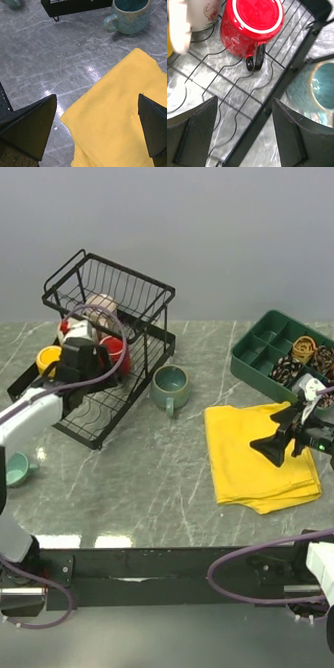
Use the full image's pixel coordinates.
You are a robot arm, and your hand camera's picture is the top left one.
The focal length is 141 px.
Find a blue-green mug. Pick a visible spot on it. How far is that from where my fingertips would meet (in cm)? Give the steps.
Where the fingertips would meet: at (96, 97), depth: about 14.9 cm
Blue-green mug: at (128, 13), depth: about 33.3 cm
Ahead = object depth - fingertip depth = 33.3 - 14.9 = 18.4 cm
Right of the fingertips: about 7.1 cm
Down from the fingertips: about -17.8 cm
Distance = sqrt(ahead^2 + right^2 + down^2) = sqrt(18.4^2 + 7.1^2 + (-17.8)^2) = 26.6 cm
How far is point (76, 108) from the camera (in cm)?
32.1
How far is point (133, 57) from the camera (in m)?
0.34
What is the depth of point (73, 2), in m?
0.41
